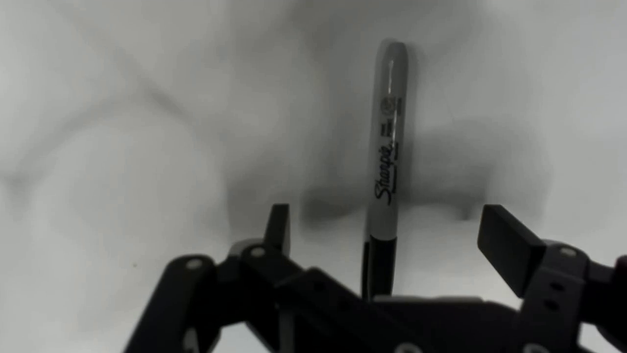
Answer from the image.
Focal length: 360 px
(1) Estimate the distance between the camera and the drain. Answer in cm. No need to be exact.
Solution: The camera can't see the drain from here.
(2) please estimate depth for the point at 416,141
Answer in cm. No need to be exact.
Solution: 16 cm
(3) I'd like the distance from the camera to the point at 71,22. Answer in cm. No need to be exact.
Solution: 14 cm
(4) From the camera's point of view, is the marker more than 9 cm away?
Solution: yes
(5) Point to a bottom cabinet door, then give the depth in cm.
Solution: I'd need a view that shows the bottom cabinet door, and this one doesn't.
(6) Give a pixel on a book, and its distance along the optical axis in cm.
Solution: I don't see the book anywhere in the frame.
